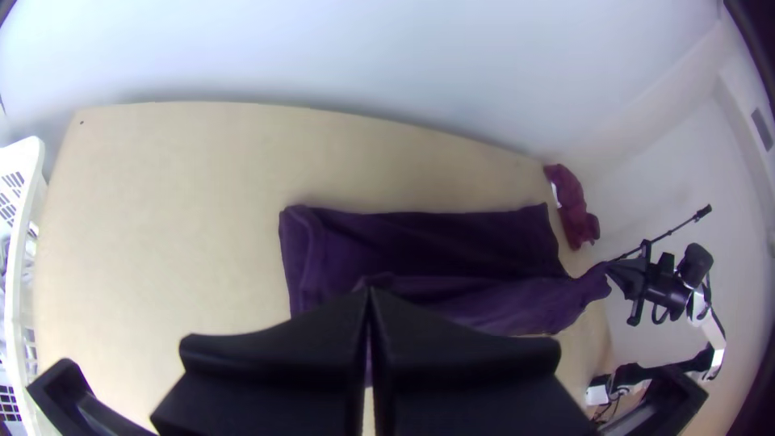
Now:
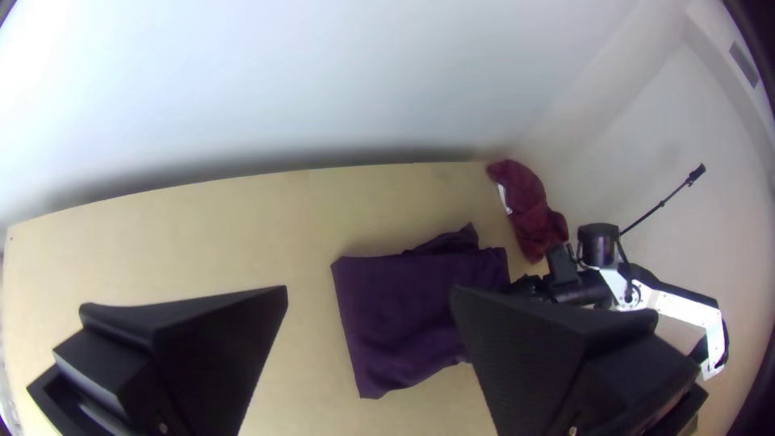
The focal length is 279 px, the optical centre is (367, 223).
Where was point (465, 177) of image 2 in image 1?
[530, 170]
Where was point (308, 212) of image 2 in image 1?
[438, 164]
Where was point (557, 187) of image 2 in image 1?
hidden
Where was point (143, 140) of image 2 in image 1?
[280, 61]
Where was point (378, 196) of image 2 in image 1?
[480, 166]
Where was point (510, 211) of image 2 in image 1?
[560, 205]
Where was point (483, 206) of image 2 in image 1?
[541, 196]
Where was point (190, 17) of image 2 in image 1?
out of view
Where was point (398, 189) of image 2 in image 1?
[491, 165]
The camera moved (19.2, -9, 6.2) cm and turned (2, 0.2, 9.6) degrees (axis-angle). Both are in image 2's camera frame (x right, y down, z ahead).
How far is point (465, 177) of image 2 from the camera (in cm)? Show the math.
In image 1: (530, 170)
Lens distortion: too large to triangulate
Depth by eye ≈ 61.5 cm
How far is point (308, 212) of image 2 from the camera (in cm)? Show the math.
In image 1: (438, 164)
Lens distortion: small
With the camera's turn undone = (438, 164) rotated by (-2, -0.2, -9.6) degrees = (427, 163)
Parallax in x = 427 - 308 = 119 px
Pixels from centre = 427 - 367 = 60 px
Depth = (focal length × move right - pixels from centre × move ahead) / parallax = (279 × 19.2 - 60 × 6.2) / 119 = (5356.8 - 372) / 119 = 4984.8 / 119 = 41.9 cm
